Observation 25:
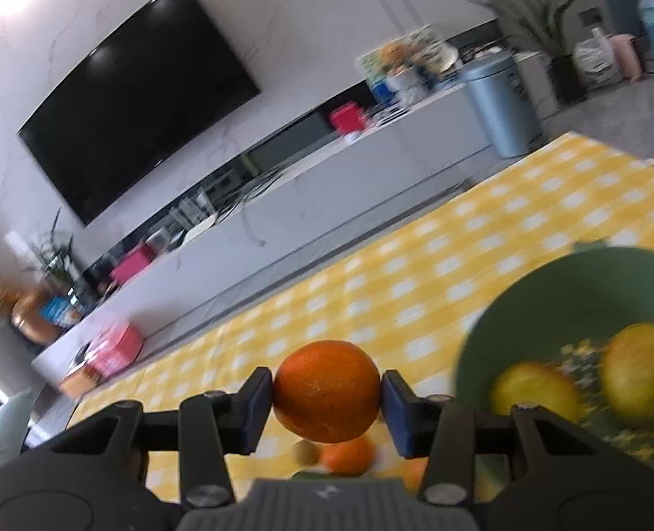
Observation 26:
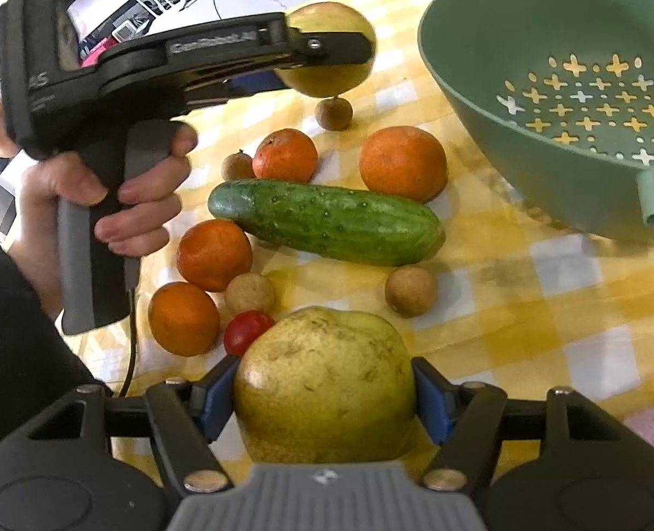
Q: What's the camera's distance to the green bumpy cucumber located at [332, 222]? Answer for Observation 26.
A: about 0.2m
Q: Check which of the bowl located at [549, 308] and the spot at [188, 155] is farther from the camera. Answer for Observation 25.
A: the spot at [188, 155]
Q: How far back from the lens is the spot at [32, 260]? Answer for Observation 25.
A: about 2.2m
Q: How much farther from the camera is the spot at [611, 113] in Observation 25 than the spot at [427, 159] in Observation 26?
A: 1.2m
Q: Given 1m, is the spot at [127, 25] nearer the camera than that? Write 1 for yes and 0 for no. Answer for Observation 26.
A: 0
